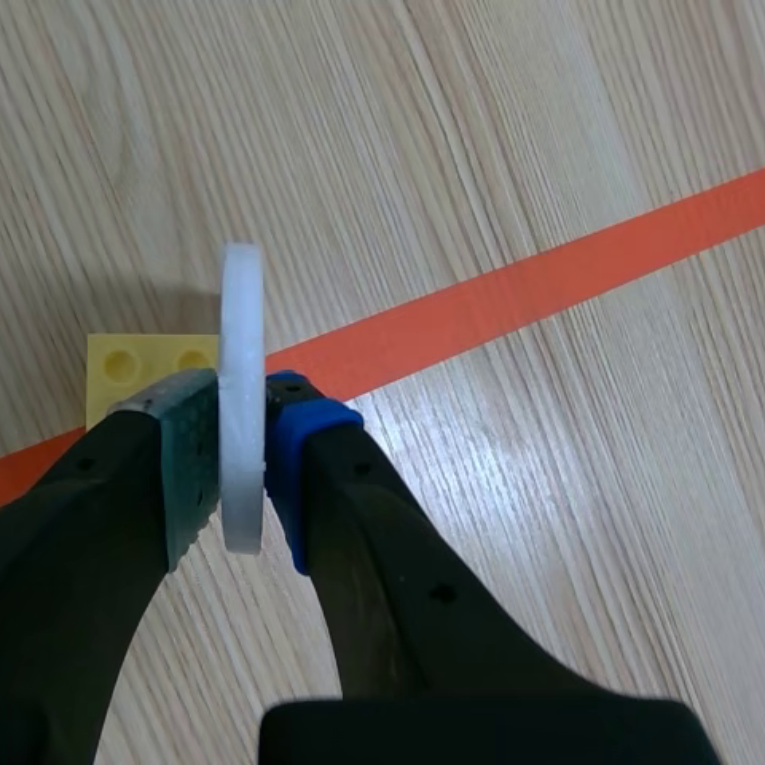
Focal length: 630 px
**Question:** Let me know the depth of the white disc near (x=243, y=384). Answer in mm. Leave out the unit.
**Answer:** 92

